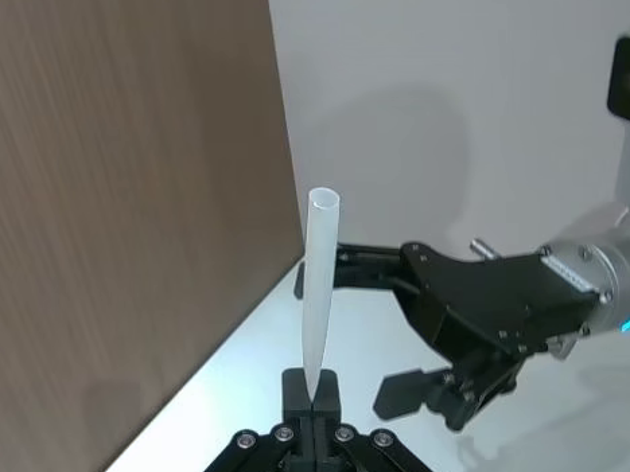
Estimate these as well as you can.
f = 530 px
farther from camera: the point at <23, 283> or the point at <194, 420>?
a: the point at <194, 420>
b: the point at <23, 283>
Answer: a
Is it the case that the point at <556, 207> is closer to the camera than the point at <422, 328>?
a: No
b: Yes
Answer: a
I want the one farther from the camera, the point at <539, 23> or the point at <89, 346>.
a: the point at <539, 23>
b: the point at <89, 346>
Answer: a
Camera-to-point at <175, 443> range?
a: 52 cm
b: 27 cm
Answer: a
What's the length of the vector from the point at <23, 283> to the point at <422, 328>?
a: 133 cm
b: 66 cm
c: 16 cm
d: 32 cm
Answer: d
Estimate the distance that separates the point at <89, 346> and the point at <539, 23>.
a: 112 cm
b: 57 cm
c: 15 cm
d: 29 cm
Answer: b
